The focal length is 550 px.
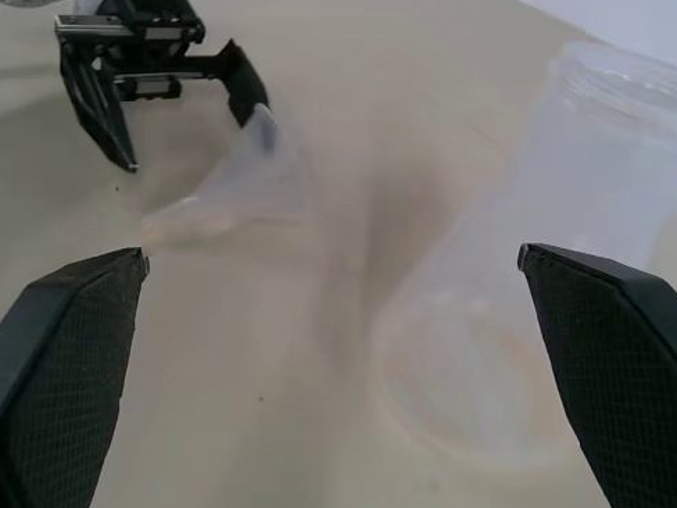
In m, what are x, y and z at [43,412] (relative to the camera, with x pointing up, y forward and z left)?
(-0.018, 0.061, 0.034)

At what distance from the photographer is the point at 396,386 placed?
21.4cm

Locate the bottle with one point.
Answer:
(486, 304)

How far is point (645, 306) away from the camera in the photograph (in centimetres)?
7.2

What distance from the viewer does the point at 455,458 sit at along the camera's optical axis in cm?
19.4

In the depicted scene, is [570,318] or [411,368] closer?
[570,318]

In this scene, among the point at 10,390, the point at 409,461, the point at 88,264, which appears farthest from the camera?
the point at 409,461

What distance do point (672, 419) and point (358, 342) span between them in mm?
166

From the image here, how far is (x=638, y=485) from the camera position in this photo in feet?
0.234

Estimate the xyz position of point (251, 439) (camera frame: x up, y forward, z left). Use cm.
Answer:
(-6.3, 18.6, 2.9)

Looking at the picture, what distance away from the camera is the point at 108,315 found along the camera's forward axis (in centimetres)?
8.1

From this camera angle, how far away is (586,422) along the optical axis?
0.082m

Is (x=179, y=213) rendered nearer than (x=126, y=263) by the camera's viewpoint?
No

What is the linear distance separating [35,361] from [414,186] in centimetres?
28.4

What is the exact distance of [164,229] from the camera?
0.258 metres

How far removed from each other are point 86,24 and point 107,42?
0.041 ft

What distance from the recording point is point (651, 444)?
0.069 metres

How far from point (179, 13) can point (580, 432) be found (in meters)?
0.272
